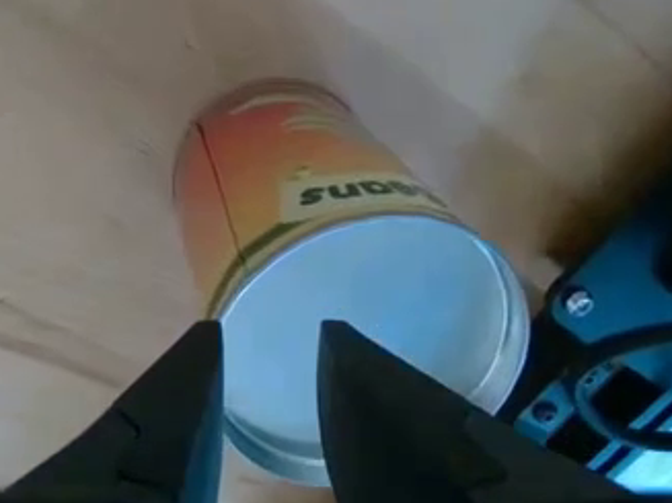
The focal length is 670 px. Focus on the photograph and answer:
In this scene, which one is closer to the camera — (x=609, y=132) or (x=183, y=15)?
(x=183, y=15)

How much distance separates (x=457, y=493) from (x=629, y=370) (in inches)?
8.59

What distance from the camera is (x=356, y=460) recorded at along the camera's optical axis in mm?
99

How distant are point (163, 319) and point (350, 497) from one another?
155mm

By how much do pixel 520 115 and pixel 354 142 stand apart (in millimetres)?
92

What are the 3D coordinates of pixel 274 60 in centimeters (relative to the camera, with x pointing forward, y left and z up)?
(20.3, 1.9, 5.8)

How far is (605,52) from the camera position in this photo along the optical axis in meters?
0.228

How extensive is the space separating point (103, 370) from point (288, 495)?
0.105 m

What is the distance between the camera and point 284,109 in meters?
0.182

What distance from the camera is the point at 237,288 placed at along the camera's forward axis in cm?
12.3

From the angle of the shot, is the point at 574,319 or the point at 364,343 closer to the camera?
the point at 364,343

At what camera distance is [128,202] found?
0.214 m

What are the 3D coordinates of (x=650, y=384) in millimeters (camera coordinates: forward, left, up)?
(270, -113, -49)

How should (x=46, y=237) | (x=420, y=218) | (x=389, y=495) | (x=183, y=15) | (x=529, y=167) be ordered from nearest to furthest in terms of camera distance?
(x=389, y=495), (x=420, y=218), (x=183, y=15), (x=46, y=237), (x=529, y=167)

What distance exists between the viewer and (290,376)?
0.137 meters

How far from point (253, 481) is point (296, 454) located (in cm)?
16.0

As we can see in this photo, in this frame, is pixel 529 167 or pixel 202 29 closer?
pixel 202 29

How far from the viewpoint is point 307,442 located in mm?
142

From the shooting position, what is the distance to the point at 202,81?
20.1 centimetres

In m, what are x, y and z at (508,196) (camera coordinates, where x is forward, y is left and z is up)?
(0.246, -0.058, 0.020)

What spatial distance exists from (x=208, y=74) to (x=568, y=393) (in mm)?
167

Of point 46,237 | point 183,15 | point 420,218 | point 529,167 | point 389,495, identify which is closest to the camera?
point 389,495

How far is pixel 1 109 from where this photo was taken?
7.45 inches
